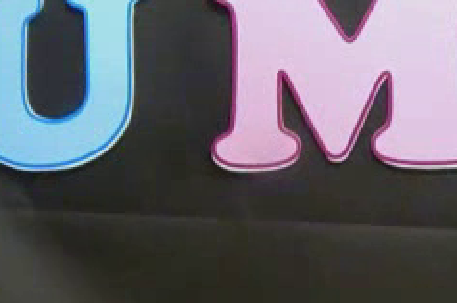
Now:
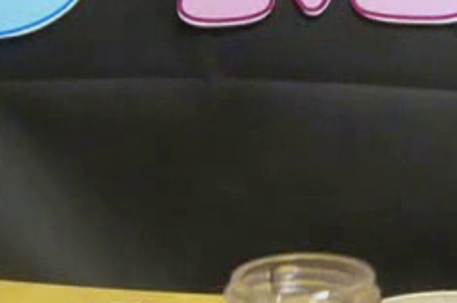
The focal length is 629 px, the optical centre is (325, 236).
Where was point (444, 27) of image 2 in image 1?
[456, 171]
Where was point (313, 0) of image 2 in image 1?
[337, 148]
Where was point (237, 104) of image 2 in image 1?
[269, 241]
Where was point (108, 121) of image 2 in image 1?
[152, 252]
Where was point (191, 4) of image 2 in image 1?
[224, 149]
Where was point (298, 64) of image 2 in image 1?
[323, 205]
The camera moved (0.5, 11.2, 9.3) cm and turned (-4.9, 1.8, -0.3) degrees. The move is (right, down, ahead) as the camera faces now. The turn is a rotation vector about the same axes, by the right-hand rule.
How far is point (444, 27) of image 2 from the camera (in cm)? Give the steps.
Same point in image 1: (456, 171)
Lens distortion: too large to triangulate
Depth ~ 66.8 cm
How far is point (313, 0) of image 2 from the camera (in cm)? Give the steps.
Same point in image 1: (337, 148)
Lens distortion: too large to triangulate
Depth ~ 66.8 cm
